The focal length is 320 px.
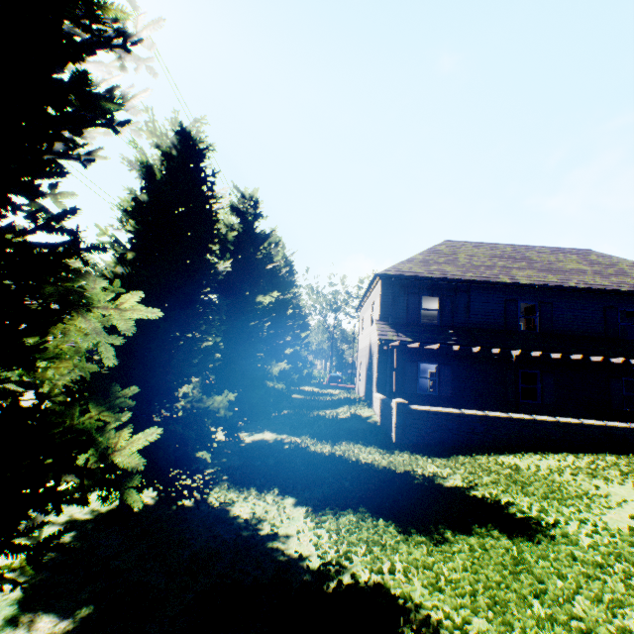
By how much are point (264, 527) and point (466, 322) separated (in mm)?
13789

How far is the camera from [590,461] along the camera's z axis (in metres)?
9.28

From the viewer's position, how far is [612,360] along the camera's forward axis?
12938 millimetres

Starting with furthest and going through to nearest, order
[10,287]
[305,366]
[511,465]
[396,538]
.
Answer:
[305,366], [511,465], [396,538], [10,287]

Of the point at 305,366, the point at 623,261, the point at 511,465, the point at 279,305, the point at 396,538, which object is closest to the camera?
the point at 396,538

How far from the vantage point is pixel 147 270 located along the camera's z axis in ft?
23.2

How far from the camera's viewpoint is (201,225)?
7.63 metres

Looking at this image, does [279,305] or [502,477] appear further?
[279,305]

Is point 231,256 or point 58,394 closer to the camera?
point 58,394

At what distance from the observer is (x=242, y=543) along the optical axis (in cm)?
592

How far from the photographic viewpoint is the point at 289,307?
2566cm

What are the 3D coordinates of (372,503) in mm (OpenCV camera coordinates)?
(1237, 4128, 7008)

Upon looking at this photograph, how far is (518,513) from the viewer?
6.26 meters

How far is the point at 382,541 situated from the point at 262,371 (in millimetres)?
7127

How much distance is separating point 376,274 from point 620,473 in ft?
37.2

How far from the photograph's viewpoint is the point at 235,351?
12562 mm

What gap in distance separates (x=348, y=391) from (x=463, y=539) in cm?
1745

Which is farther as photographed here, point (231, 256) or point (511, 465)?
point (231, 256)

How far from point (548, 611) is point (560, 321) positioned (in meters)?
16.1

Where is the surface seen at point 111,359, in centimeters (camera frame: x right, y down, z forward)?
(-182, 37, 281)

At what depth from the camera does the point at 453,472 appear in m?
8.61

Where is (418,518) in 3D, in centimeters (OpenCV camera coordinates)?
(197, 391, 615)

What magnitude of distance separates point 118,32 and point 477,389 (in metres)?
17.4
